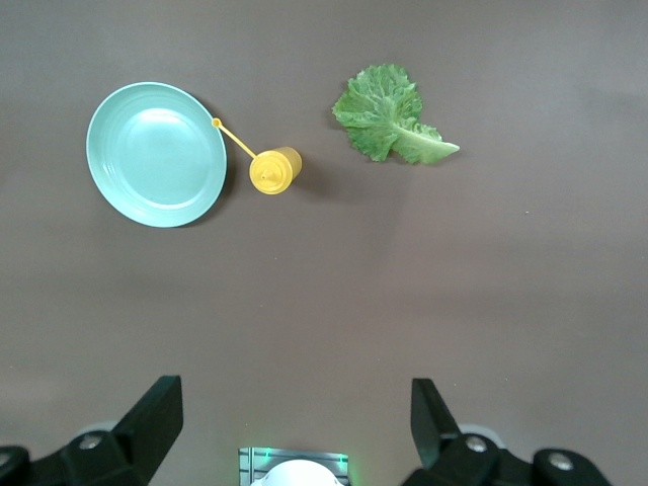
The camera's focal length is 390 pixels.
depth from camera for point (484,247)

Looks like 58.8 centimeters.

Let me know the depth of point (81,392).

About 67.9 centimeters.

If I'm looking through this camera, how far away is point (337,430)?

68.2 centimeters, roughly.

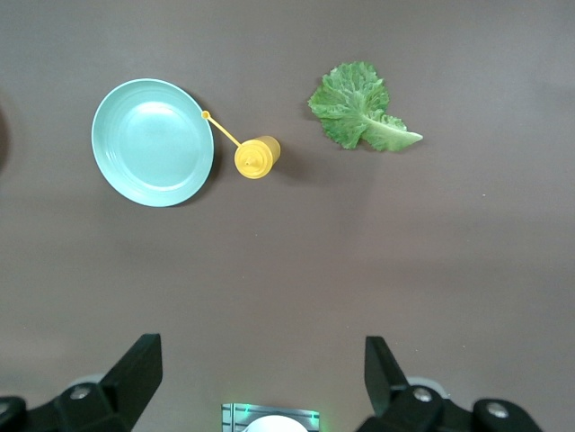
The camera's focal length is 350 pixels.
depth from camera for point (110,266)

Looks like 63.5 centimeters.

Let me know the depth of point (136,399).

About 12.5 centimeters.

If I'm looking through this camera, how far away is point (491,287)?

59.8 centimeters, roughly.

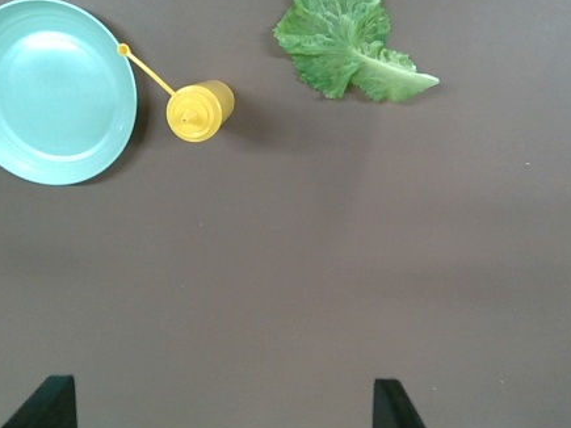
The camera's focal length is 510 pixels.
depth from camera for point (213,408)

Looks like 67.0 centimeters.

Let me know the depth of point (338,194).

About 59.1 centimeters.

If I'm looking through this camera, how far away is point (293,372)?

65.4 centimeters, roughly.

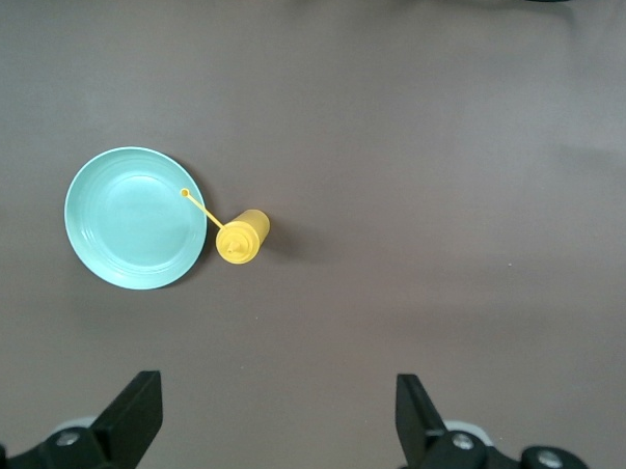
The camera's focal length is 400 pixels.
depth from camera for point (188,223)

Looks like 56.7 centimeters.

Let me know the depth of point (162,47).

About 54.0 centimeters.

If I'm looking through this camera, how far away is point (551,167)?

56.6 centimeters, roughly.

